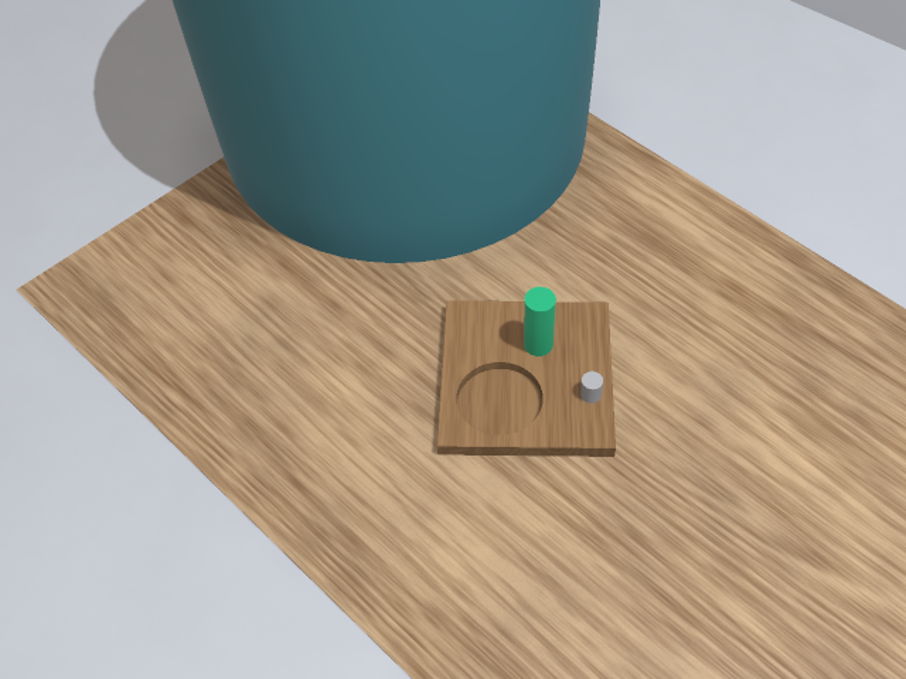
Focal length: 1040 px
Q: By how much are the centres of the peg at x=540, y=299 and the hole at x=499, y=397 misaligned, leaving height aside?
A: 0.042 meters.
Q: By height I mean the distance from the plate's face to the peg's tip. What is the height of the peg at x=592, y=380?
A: 0.014 meters.
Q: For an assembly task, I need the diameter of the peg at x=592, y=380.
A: 0.012 meters.
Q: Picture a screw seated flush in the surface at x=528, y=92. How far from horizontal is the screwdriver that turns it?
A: 1°.
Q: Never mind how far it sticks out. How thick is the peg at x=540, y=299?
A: 0.017 meters.
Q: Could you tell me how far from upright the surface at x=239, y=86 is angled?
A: 1°.
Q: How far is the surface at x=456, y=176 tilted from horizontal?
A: 89°.
